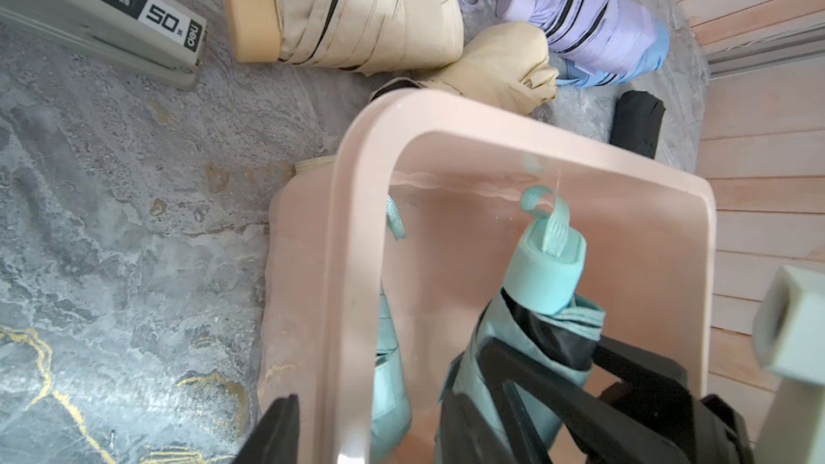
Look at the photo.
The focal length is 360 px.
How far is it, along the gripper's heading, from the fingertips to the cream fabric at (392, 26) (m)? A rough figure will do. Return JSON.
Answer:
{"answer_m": 0.19}
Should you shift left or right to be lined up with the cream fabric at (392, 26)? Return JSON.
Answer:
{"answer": "right"}
